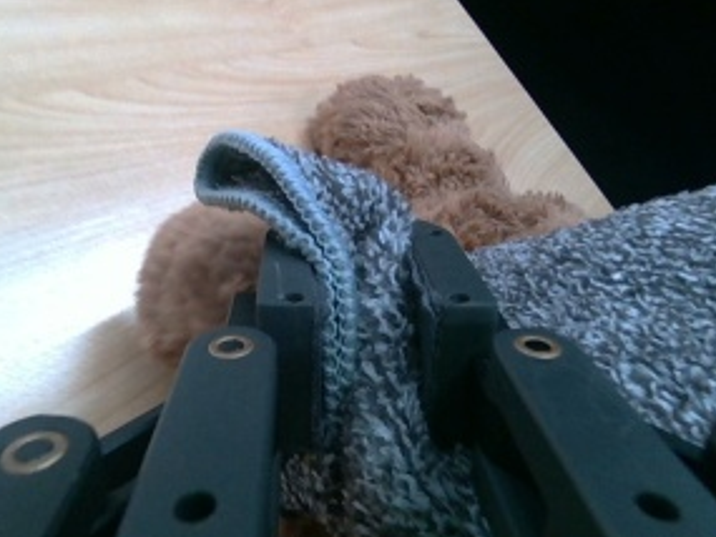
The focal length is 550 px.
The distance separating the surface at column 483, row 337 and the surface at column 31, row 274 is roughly 149 mm.
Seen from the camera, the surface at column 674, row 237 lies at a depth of 115 mm.
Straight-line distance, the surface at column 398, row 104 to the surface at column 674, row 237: 156 mm.
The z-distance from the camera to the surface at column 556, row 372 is 73 mm.
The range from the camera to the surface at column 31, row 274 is 167 mm.
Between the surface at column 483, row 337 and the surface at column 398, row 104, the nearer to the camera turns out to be the surface at column 483, row 337.
